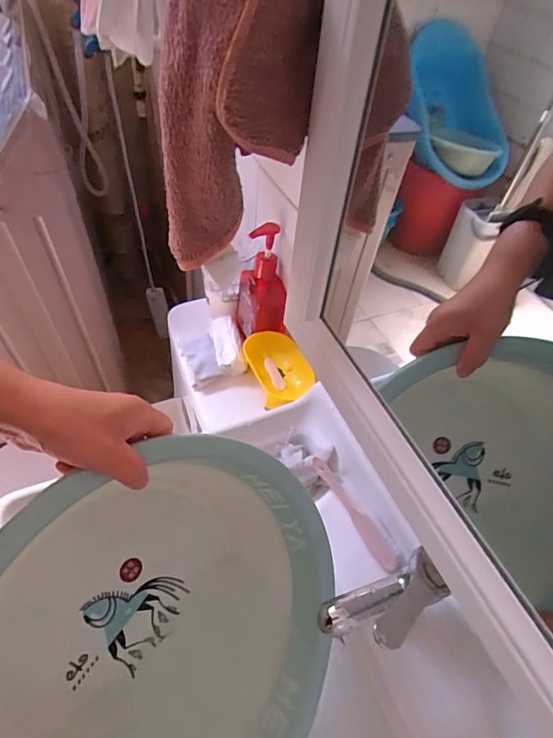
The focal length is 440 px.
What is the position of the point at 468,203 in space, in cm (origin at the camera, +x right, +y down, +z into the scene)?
(95.4, -82.0, 216.1)

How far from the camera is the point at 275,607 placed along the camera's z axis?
1.677 feet

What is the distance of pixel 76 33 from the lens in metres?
1.388

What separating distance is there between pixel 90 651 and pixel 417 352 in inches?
18.20

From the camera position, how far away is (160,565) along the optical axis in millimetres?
489

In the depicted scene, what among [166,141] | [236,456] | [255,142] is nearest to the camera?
[255,142]

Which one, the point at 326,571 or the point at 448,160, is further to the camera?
the point at 448,160

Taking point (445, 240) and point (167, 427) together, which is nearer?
point (167, 427)

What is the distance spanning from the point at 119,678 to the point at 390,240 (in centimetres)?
236.4

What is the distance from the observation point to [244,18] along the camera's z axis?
235 mm

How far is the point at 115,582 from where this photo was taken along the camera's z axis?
0.461 metres

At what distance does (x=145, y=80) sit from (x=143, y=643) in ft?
4.644

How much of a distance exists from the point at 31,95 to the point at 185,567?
2.631 feet

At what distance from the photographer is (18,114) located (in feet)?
2.426

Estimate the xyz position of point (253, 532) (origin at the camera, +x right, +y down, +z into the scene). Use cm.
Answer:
(-2.8, 19.5, 52.0)

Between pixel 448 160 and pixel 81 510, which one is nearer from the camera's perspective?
pixel 81 510

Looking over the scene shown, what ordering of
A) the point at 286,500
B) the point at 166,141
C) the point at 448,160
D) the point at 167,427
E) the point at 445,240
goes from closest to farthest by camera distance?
1. the point at 166,141
2. the point at 167,427
3. the point at 286,500
4. the point at 448,160
5. the point at 445,240

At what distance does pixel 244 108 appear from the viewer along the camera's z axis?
0.250 metres

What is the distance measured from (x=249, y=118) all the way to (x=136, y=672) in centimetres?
53.9

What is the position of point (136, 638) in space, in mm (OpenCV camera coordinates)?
(-152, 293, 474)

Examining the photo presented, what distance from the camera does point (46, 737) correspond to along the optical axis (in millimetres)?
410

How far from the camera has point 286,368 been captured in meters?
0.767

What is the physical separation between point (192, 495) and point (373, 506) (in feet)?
0.794
